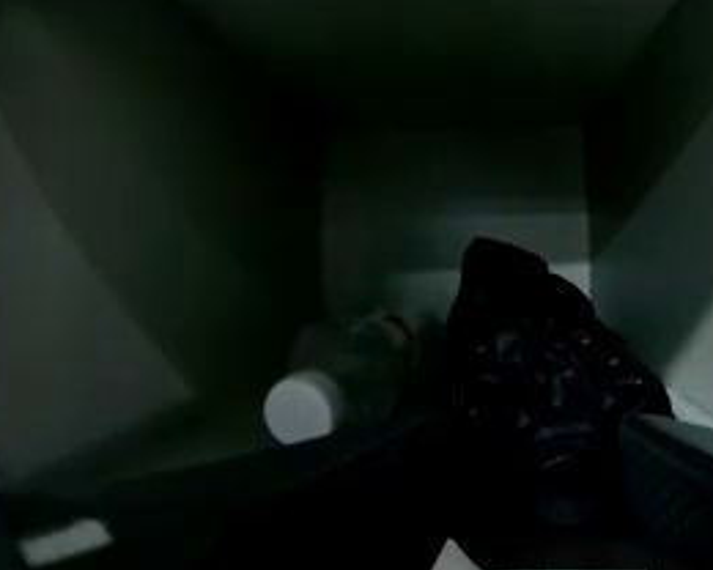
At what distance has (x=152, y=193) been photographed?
0.769ft

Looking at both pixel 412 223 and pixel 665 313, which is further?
pixel 412 223

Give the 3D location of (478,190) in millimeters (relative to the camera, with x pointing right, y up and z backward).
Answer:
(122, 98, -412)

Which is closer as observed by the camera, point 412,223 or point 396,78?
point 396,78

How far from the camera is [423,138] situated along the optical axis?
1.395 ft

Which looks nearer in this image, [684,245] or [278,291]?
[684,245]

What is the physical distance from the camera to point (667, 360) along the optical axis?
20.8 centimetres

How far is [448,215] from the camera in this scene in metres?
0.423

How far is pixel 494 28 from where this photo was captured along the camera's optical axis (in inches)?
8.44

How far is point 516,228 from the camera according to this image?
402 millimetres

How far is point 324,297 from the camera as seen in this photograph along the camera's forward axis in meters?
0.472

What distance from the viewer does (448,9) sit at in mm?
202

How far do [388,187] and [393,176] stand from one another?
0.043ft

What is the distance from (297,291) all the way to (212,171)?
0.518 feet

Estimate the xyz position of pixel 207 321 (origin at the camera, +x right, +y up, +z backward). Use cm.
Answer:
(-9.6, -2.4, -28.7)

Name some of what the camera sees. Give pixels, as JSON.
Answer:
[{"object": "umbrella", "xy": [522, 338]}]

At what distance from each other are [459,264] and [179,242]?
264 millimetres

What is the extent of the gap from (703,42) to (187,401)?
349mm
